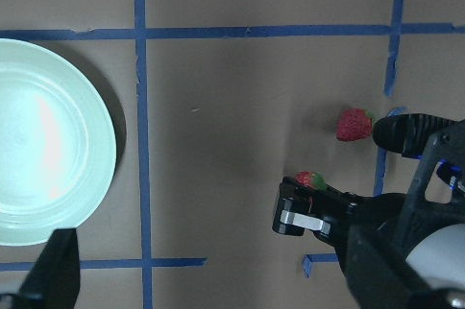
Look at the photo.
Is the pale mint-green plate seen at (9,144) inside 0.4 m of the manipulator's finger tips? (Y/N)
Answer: Y
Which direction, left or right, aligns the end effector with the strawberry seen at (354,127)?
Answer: right
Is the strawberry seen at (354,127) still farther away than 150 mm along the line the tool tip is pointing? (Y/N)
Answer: Y
